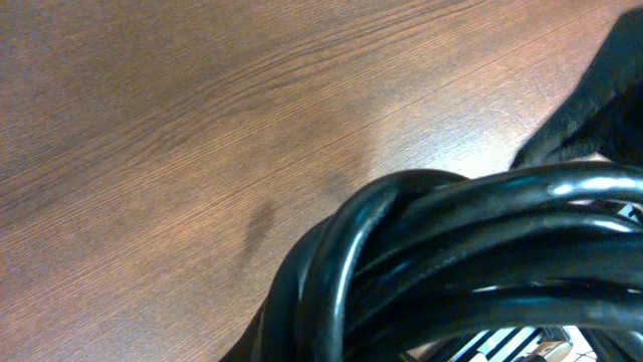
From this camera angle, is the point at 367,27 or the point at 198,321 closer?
the point at 198,321

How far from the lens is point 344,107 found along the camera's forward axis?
0.339 metres

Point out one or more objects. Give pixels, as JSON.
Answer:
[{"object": "cables", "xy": [453, 250]}]

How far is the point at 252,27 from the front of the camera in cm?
31.4

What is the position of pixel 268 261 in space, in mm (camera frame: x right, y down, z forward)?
(-50, 76, 307)

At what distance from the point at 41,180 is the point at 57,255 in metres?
0.061

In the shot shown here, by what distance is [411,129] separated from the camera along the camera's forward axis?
1.187ft

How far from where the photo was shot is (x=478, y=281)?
0.268 feet

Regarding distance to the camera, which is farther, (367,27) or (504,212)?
(367,27)

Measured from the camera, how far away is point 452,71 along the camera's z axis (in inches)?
15.09

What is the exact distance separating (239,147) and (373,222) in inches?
9.71

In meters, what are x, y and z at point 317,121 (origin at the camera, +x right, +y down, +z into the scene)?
(-0.004, -0.061, 0.330)

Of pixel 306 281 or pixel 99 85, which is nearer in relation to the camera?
pixel 306 281

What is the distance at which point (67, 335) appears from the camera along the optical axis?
25.6 cm

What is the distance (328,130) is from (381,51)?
110 mm

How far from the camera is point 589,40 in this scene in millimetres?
459

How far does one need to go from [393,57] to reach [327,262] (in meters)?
0.336

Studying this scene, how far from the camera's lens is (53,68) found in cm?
26.3
